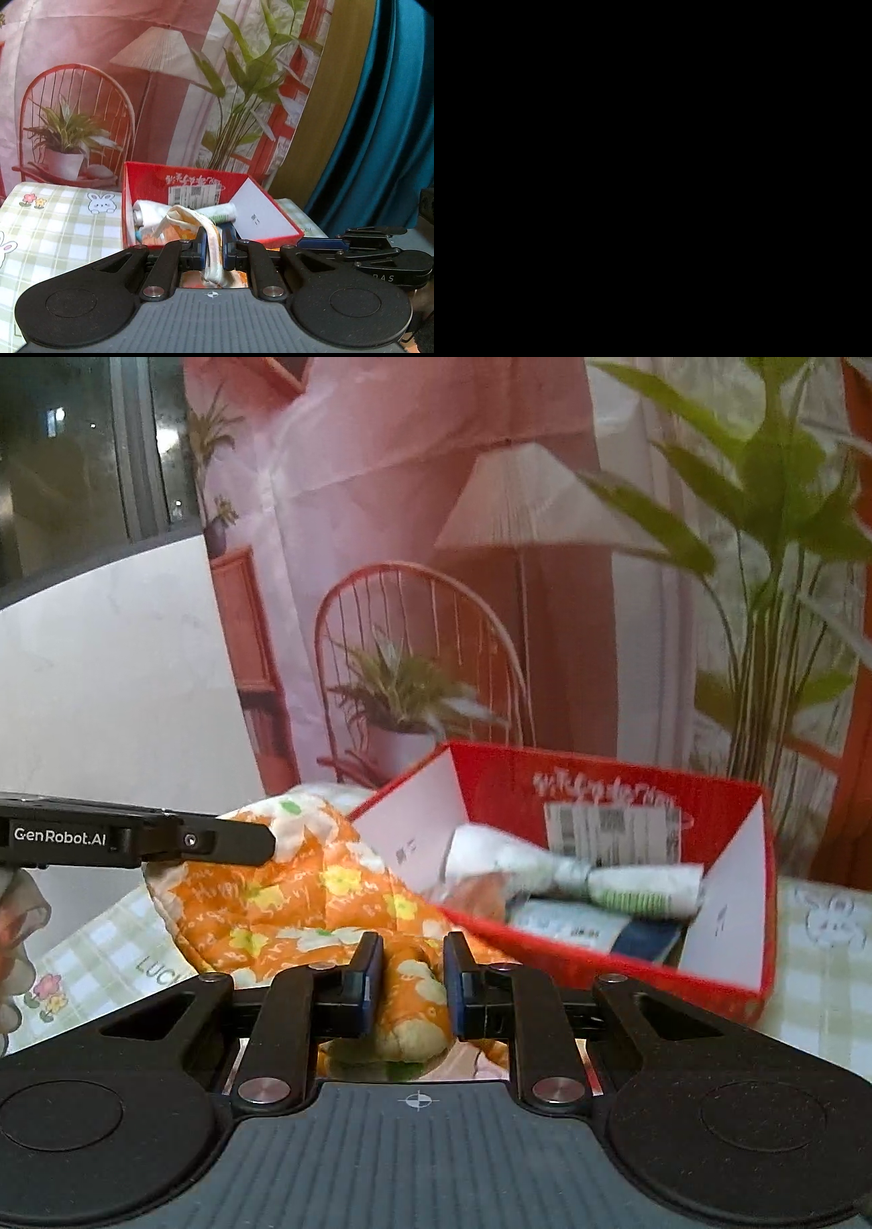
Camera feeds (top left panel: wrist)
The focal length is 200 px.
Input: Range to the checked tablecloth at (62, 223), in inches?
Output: about 12.9 inches
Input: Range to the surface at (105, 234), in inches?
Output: about 13.9 inches
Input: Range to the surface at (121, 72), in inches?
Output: about 16.1 inches
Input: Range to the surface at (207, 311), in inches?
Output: about 2.0 inches
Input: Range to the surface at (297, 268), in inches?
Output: about 2.8 inches
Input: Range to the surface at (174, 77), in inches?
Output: about 18.1 inches
